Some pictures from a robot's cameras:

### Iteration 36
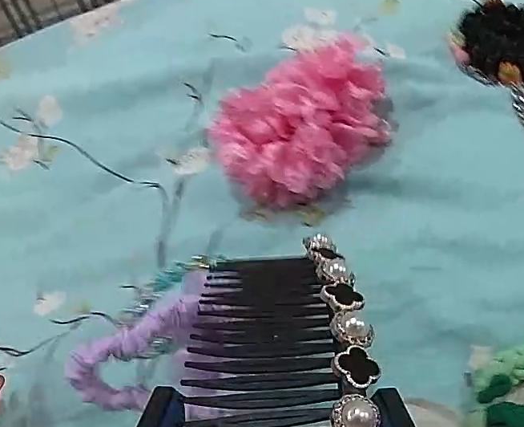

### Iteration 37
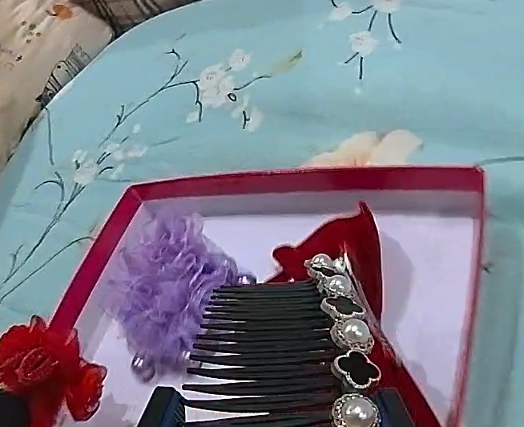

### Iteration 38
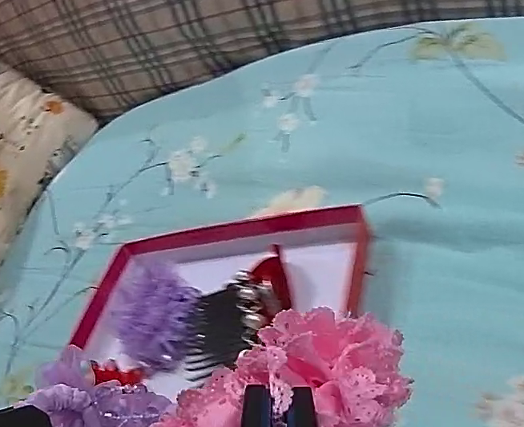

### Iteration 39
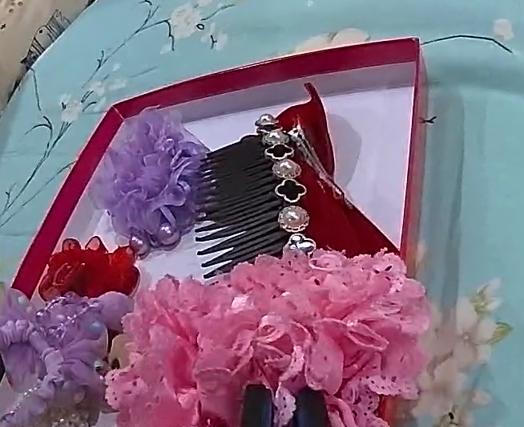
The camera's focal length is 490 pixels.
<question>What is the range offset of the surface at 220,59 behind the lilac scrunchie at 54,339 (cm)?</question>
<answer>14.2cm.</answer>
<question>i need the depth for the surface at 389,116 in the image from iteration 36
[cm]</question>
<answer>25.1cm.</answer>
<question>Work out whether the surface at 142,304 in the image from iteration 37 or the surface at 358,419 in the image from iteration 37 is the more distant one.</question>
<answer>The surface at 142,304 in the image from iteration 37.</answer>
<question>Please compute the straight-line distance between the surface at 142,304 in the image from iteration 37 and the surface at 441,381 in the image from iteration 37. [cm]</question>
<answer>14.4cm.</answer>
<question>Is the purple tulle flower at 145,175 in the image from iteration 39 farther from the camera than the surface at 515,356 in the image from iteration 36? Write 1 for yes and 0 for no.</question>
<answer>1</answer>
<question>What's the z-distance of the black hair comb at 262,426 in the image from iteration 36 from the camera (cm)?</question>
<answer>10.8cm.</answer>
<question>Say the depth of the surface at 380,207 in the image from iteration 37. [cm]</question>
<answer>24.3cm.</answer>
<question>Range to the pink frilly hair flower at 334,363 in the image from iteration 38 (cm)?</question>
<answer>13.5cm.</answer>
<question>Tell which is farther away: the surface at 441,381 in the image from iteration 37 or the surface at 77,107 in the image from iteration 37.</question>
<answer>The surface at 77,107 in the image from iteration 37.</answer>
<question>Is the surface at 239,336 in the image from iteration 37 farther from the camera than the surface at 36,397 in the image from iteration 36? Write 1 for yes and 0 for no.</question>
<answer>0</answer>
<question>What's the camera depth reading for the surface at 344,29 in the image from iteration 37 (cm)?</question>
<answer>32.4cm.</answer>
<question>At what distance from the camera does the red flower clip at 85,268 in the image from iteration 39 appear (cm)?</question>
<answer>23.7cm.</answer>
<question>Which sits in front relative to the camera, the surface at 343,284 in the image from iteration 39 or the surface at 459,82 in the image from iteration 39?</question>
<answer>The surface at 343,284 in the image from iteration 39.</answer>
